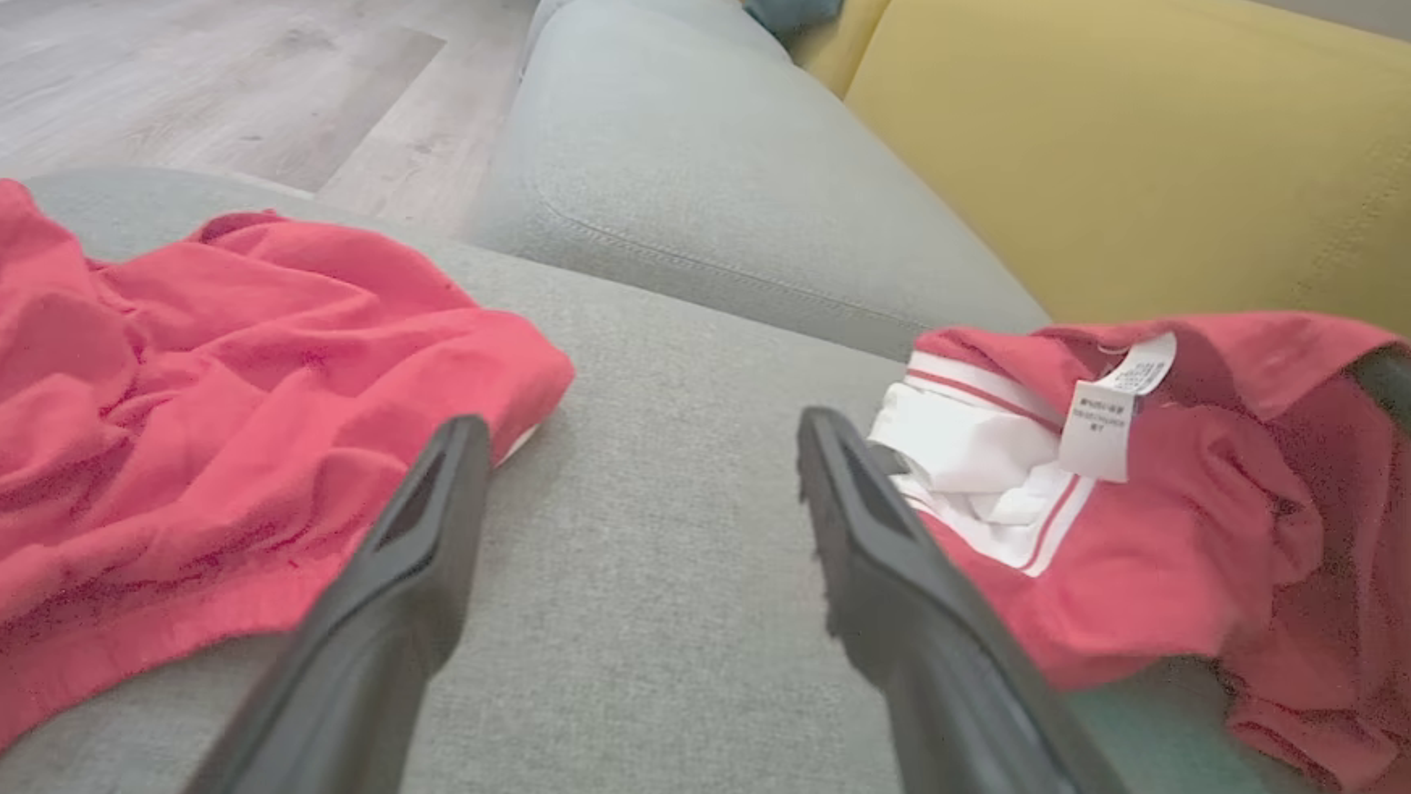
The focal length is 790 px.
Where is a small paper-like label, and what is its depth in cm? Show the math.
Pixel: (1101, 408)
Edge pixels: (1091, 475), (1102, 385)
Span in pixels = √((1102 − 1091)² + (475 − 385)²) = 91 px
Physical span ≈ 3.4 cm
Depth = focal length × physical span ÷ span in pixels = 790 × 3.4 ÷ 91 = 29.5 cm
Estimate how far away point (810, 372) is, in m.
0.420
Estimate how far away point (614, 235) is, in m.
0.609
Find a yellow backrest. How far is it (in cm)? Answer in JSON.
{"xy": [1201, 152], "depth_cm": 71.1}
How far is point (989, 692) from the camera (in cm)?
6.5
